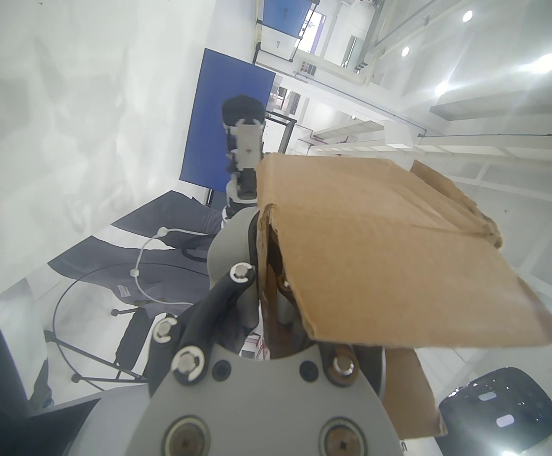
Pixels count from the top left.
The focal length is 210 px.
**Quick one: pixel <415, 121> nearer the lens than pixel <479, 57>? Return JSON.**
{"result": false}

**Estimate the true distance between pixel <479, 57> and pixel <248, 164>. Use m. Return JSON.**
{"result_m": 6.12}

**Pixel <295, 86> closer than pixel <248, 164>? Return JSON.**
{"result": false}

